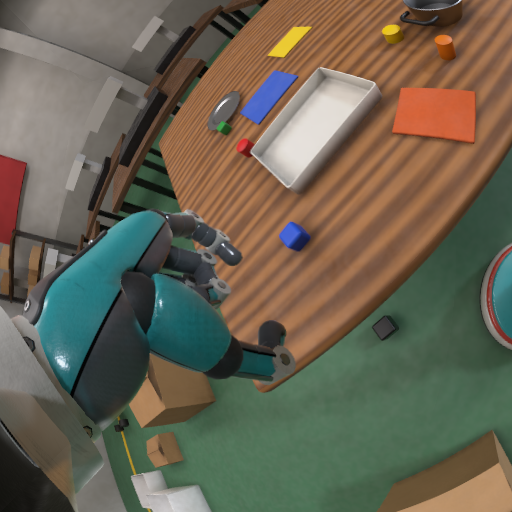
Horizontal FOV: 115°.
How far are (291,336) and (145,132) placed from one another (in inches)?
68.37

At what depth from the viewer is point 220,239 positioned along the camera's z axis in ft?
0.39

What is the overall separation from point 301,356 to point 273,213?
25.4 centimetres

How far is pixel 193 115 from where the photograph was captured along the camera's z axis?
88.2 centimetres

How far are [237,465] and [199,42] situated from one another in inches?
211.59

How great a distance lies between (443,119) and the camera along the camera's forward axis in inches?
10.07

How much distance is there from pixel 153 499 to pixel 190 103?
320.0 cm

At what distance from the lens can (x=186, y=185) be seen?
2.461 feet

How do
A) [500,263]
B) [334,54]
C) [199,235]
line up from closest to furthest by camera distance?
[199,235], [334,54], [500,263]

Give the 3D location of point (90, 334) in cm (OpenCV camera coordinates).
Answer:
(-3.1, 1.5, 3.9)

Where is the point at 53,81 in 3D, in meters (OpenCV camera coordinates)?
(-3.276, -2.823, 2.479)

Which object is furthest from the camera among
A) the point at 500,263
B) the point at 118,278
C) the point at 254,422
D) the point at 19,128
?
the point at 19,128

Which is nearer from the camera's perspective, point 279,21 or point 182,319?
point 182,319

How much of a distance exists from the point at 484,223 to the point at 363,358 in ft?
2.60

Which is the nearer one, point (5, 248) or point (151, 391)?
point (151, 391)

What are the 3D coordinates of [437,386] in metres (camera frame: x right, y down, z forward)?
(0.729, 0.524, 0.744)

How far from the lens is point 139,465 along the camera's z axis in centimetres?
233.1

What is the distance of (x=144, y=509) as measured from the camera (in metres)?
2.14

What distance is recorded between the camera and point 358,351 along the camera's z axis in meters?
1.03

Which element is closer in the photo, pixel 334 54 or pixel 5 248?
pixel 334 54

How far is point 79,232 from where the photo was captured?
14.956 ft

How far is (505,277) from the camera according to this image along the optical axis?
54.6 cm

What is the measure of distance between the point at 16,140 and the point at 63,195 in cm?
152.6
